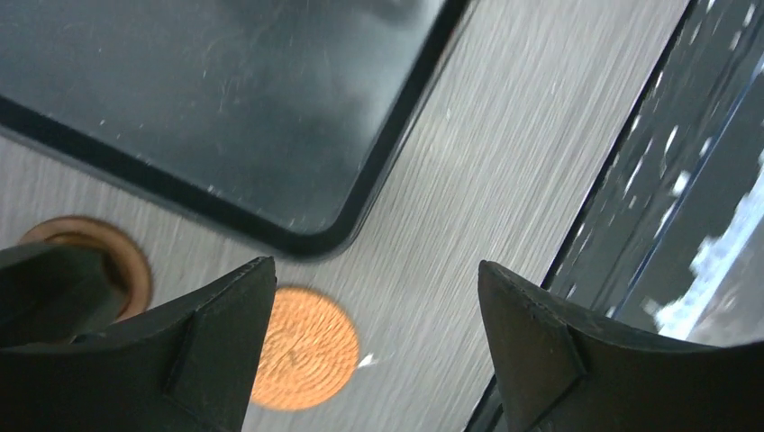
gripper to the black tray at 234,103: go left or go right?
a: right b: left
b: left
Still short of the black tray at 234,103 after the jaws advance 20 centimeters straight ahead?
a: Yes b: No
b: No
